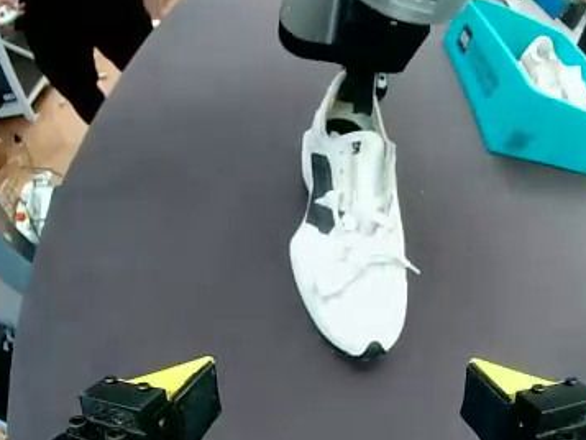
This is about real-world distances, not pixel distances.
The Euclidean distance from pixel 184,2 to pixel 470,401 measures 37in.
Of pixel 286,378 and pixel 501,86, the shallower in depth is pixel 286,378.
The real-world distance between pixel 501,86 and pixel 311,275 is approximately 17in.
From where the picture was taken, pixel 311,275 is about 13in away.
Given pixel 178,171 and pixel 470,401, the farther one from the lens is pixel 178,171.
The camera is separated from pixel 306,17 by 10in.
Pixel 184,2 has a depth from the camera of 28in.
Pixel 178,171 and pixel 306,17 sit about 10in from each other.
